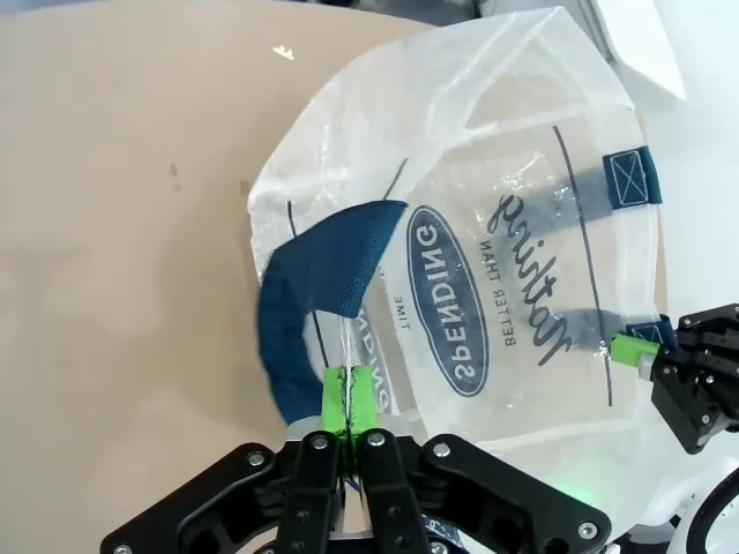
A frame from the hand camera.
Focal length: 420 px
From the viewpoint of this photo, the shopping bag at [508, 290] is 24 cm away.
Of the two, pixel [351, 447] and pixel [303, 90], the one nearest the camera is pixel [351, 447].
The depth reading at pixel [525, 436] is 26 cm.
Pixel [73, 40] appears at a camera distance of 23 cm.
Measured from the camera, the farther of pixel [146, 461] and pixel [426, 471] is pixel [146, 461].
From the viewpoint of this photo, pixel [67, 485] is 24 cm away.
